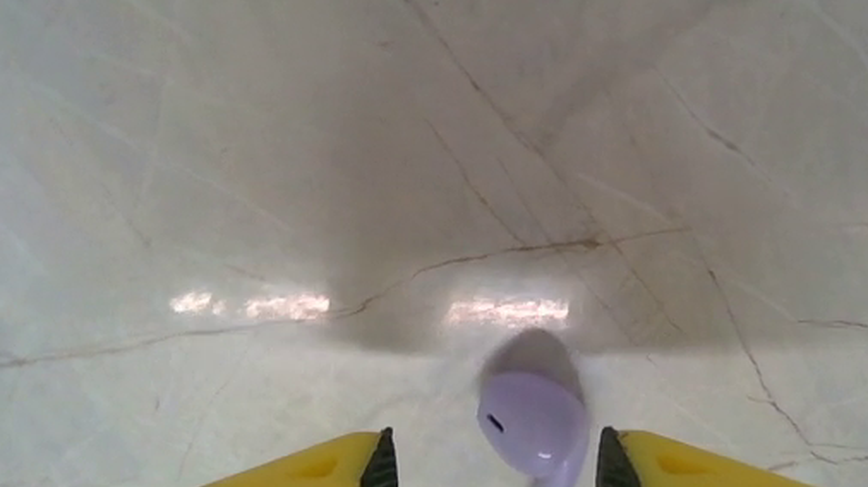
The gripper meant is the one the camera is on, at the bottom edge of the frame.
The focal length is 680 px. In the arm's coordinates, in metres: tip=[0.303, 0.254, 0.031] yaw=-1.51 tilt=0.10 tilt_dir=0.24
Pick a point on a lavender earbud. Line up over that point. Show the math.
Lavender earbud: at (534, 422)
Spot straight below the gripper: (497, 406)
Error right in the picture ≈ 0.005 m
Error up in the picture ≈ -0.002 m
Picture right, in the arm's axes = (cos(yaw), sin(yaw)) = (cos(-1.51), sin(-1.51)) = (0.061, -0.998)
Picture up, in the arm's axes = (-sin(yaw), cos(yaw)) = (0.998, 0.061)
Move = error right × picture right + error up × picture up = 0.005 × (0.061, -0.998) + (-0.002) × (0.998, 0.061) = (-0.002, -0.005) m
Goal = tip + move = (0.303, 0.254) + (-0.002, -0.005) = (0.301, 0.249) m
Distance to move = √((-0.002)² + (-0.005)²) = 0.005 m
Lined up already (within 0.02 m)? 0.005 < 0.02, so yes
